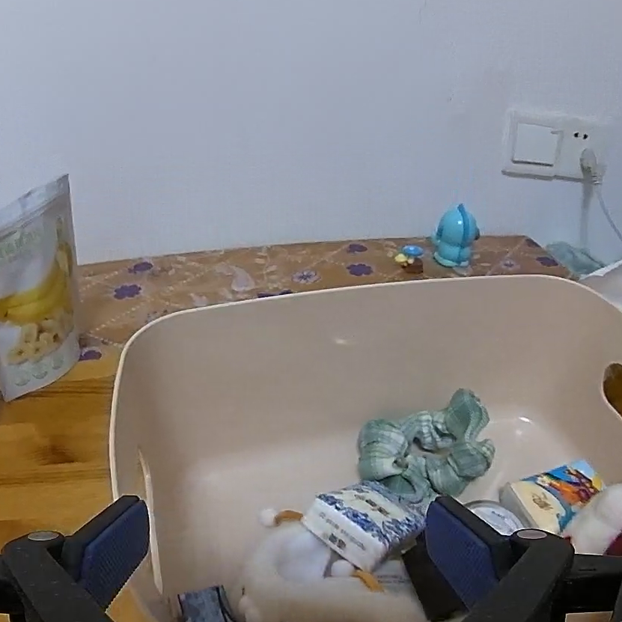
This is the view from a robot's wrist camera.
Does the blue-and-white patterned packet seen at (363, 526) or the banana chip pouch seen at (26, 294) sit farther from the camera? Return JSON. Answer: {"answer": "banana chip pouch"}
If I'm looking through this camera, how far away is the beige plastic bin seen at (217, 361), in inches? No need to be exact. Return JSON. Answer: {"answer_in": 13}
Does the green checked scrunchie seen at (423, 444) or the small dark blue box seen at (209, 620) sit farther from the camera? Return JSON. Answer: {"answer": "green checked scrunchie"}
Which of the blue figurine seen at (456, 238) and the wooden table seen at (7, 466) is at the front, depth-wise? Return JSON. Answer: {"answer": "wooden table"}
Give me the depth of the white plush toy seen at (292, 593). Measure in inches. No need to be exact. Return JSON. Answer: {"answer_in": 9}
